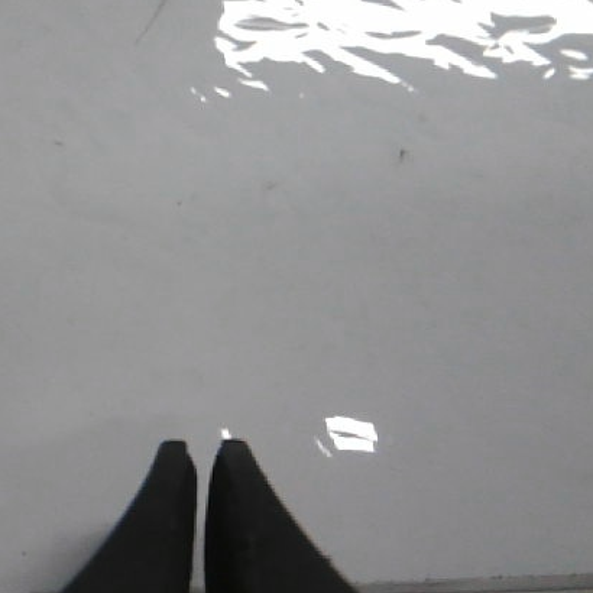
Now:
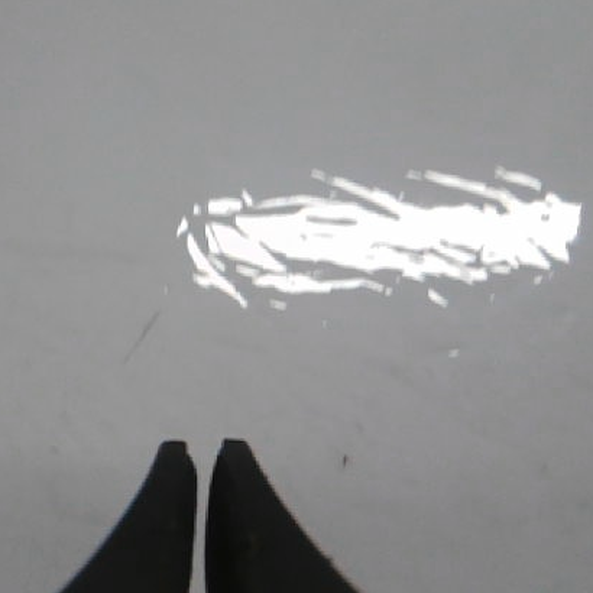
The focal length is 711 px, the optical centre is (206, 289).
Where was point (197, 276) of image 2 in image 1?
out of view
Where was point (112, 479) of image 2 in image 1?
[129, 180]
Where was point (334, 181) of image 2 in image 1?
out of view
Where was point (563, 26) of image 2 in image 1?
out of view
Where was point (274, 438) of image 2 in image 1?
[318, 132]
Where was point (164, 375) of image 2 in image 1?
[185, 59]
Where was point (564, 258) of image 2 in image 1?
out of view
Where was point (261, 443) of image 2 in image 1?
[302, 137]
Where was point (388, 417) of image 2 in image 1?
[456, 104]
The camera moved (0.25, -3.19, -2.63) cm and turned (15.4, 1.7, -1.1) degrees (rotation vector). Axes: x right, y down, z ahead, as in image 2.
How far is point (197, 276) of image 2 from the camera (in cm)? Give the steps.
In image 1: out of view, so can't triangulate
Depth by eye ≈ 21.2 cm
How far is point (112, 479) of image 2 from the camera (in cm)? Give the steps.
In image 1: (129, 180)
Lens distortion: small
With the camera's turn undone = (129, 180) rotated by (-15.4, -1.7, 1.1) degrees = (108, 371)
Disparity in y = 371 − 479 = -108 px
Pixels from centre = 371 − 289 = 82 px
Depth = (focal length × move down − pixels from centre × move ahead) ÷ disparity = (711 × (-3.19) − 82 × (-2.63)) ÷ (-108) = (-2268.09 − (-215.66)) ÷ (-108) = -2052.43 ÷ (-108) = 19.0 cm
